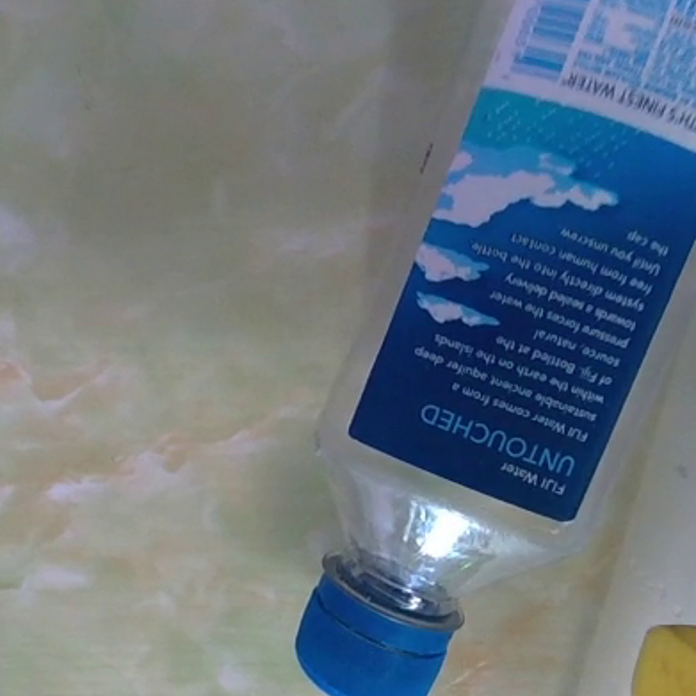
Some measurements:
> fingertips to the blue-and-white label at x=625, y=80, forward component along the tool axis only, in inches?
Approximately 2.0 in.
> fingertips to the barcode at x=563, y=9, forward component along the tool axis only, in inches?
Approximately 2.2 in.
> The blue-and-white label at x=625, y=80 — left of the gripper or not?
No
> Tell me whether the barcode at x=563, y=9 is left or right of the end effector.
Right, as far as I can tell.
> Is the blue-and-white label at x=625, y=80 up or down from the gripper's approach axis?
You'd move up.
